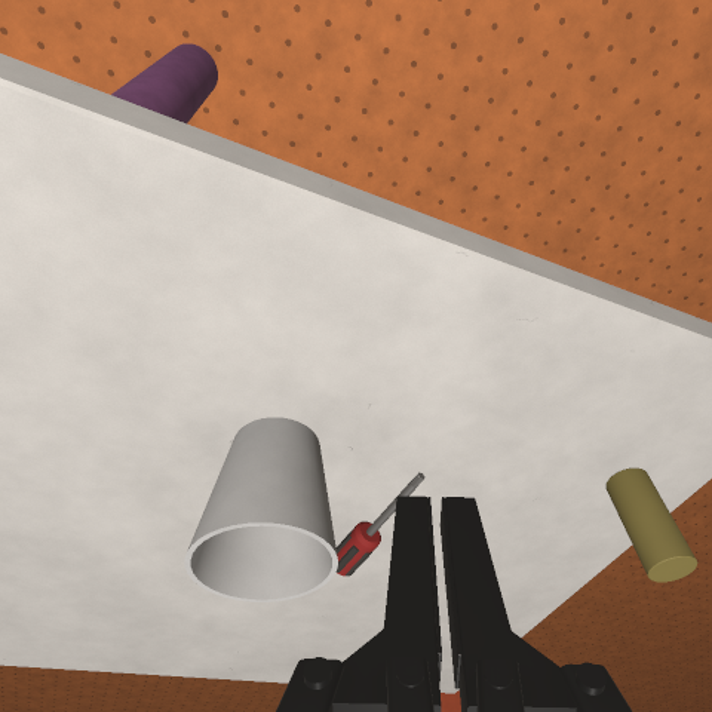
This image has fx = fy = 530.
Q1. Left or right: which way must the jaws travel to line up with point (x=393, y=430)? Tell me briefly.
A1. To center on point (x=393, y=430), the arm must translate left.

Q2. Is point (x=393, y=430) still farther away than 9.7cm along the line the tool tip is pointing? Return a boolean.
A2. True

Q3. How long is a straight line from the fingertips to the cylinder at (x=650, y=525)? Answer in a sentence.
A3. Measured at the fingertips, my distance to the cylinder at (x=650, y=525) is 29.2cm.

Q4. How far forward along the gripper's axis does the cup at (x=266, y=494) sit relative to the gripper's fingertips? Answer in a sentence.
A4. The forward distance from the fingertips along the gripper's pointing direction to the cup at (x=266, y=494) is 11.7cm.

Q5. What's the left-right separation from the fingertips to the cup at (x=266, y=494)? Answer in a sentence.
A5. For the fingers to line up with the cup at (x=266, y=494), the hand should shift 8.0cm to the left.

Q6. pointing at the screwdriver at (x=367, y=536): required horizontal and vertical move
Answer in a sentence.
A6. To aim the arm at the screwdriver at (x=367, y=536), jog it 3.5cm to the left and 19.3cm down.

